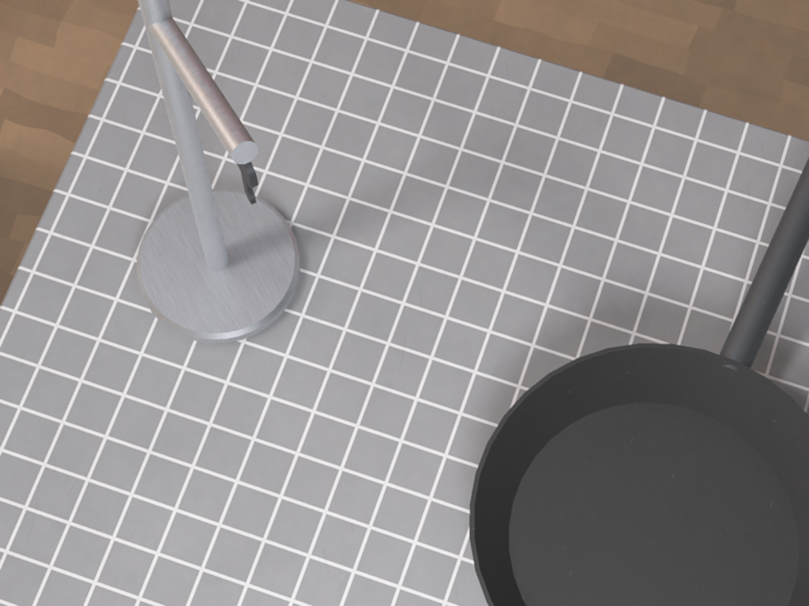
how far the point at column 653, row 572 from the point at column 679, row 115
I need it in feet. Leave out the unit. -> 1.1
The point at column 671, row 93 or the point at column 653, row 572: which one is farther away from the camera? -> point at column 671, row 93
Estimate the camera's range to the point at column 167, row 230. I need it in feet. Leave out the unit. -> 4.0
